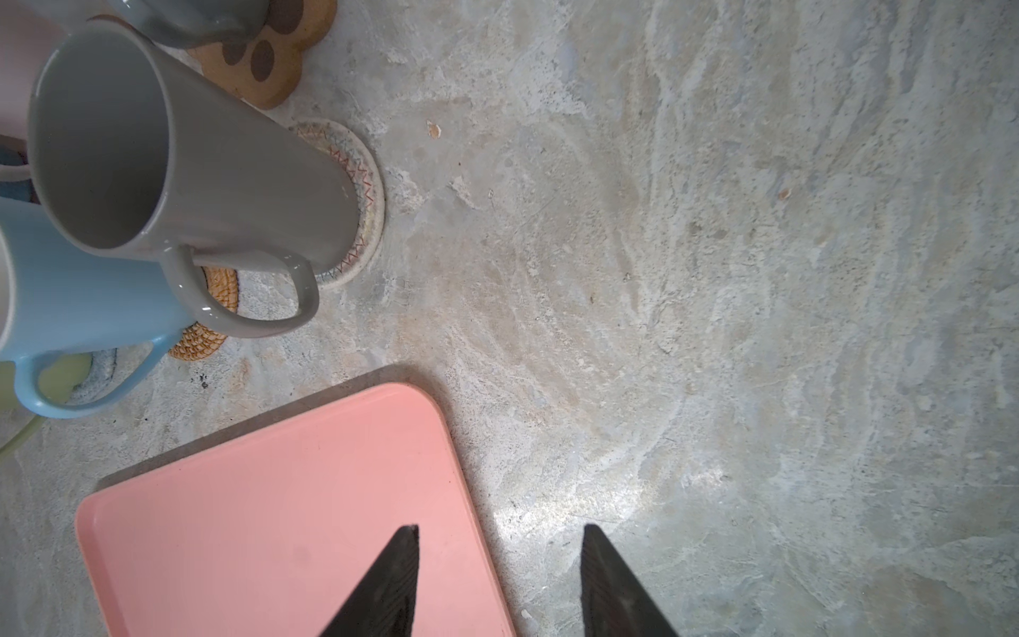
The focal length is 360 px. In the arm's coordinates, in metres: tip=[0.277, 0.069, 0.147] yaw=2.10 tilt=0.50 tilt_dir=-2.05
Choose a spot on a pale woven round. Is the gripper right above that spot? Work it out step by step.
Pale woven round: at (324, 134)
Where the gripper would land: (546, 416)
Error right in the image ≈ -0.149 m
Error up in the image ≈ 0.174 m
Image right, in the arm's axes = (cos(yaw), sin(yaw)) = (cos(2.10), sin(2.10)) = (-0.505, 0.863)
Image up, in the arm's axes = (-sin(yaw), cos(yaw)) = (-0.863, -0.505)
Move = error right · image right + error up · image up = -0.149 · (-0.505, 0.863) + 0.174 · (-0.863, -0.505) = (-0.075, -0.216) m
Goal = tip + move = (0.277, 0.069) + (-0.075, -0.216) = (0.202, -0.147) m
Length of the move = √((-0.075)² + (-0.216)²) = 0.229 m
Lined up (within 0.02 m)? 0.229 ≥ 0.02, so no
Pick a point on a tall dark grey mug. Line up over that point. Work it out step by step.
Tall dark grey mug: at (171, 178)
Where the gripper would land: (546, 416)
Error right in the image ≈ -0.124 m
Error up in the image ≈ 0.106 m
Image right, in the arm's axes = (cos(yaw), sin(yaw)) = (cos(2.10), sin(2.10)) = (-0.505, 0.863)
Image up, in the arm's axes = (-sin(yaw), cos(yaw)) = (-0.863, -0.505)
Move = error right · image right + error up · image up = -0.124 · (-0.505, 0.863) + 0.106 · (-0.863, -0.505) = (-0.029, -0.161) m
Goal = tip + move = (0.277, 0.069) + (-0.029, -0.161) = (0.248, -0.092) m
Length of the move = √((-0.029)² + (-0.161)²) = 0.164 m
Lined up before moving (within 0.02 m)? 0.164 ≥ 0.02, so no
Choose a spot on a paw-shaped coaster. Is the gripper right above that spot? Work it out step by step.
Paw-shaped coaster: at (256, 69)
Where the gripper would land: (546, 416)
Error right in the image ≈ -0.201 m
Error up in the image ≈ 0.221 m
Image right, in the arm's axes = (cos(yaw), sin(yaw)) = (cos(2.10), sin(2.10)) = (-0.505, 0.863)
Image up, in the arm's axes = (-sin(yaw), cos(yaw)) = (-0.863, -0.505)
Move = error right · image right + error up · image up = -0.201 · (-0.505, 0.863) + 0.221 · (-0.863, -0.505) = (-0.089, -0.285) m
Goal = tip + move = (0.277, 0.069) + (-0.089, -0.285) = (0.188, -0.216) m
Length of the move = √((-0.089)² + (-0.285)²) = 0.299 m
Lined up (within 0.02 m)? 0.299 ≥ 0.02, so no
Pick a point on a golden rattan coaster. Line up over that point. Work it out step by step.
Golden rattan coaster: at (199, 343)
Where the gripper would land: (546, 416)
Error right in the image ≈ -0.276 m
Error up in the image ≈ 0.041 m
Image right, in the arm's axes = (cos(yaw), sin(yaw)) = (cos(2.10), sin(2.10)) = (-0.505, 0.863)
Image up, in the arm's axes = (-sin(yaw), cos(yaw)) = (-0.863, -0.505)
Move = error right · image right + error up · image up = -0.276 · (-0.505, 0.863) + 0.041 · (-0.863, -0.505) = (0.104, -0.259) m
Goal = tip + move = (0.277, 0.069) + (0.104, -0.259) = (0.381, -0.190) m
Length of the move = √(0.104² + (-0.259)²) = 0.279 m
Lined up before moving (within 0.02 m)? 0.279 ≥ 0.02, so no
